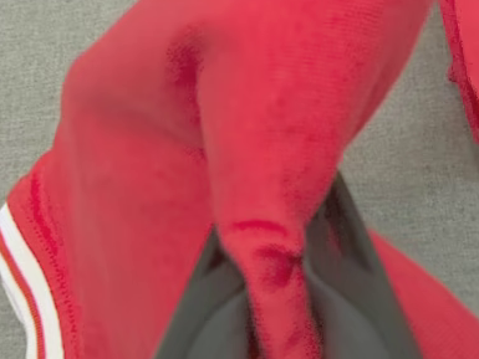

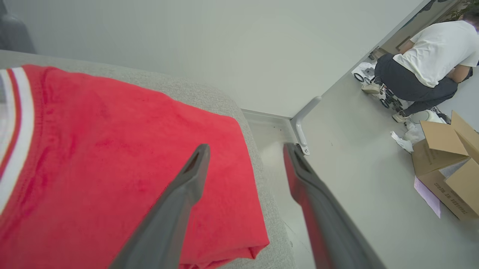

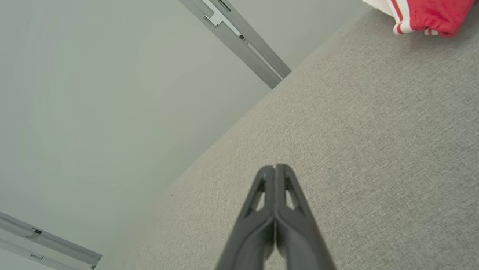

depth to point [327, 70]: 359 mm
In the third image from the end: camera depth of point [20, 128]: 284 mm
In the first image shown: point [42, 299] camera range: 242 mm
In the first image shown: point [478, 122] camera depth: 199 mm
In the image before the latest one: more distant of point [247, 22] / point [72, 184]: Point [247, 22]
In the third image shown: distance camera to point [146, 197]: 1007 mm
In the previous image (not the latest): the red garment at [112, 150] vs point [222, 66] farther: Point [222, 66]
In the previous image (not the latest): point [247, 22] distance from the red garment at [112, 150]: 507 mm
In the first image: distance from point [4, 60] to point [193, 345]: 270 mm
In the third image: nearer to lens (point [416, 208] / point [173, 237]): Point [416, 208]
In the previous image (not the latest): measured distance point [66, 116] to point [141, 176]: 75 mm
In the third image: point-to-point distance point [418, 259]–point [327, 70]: 255 mm
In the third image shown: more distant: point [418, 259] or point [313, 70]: Point [313, 70]
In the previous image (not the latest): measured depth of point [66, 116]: 141 mm
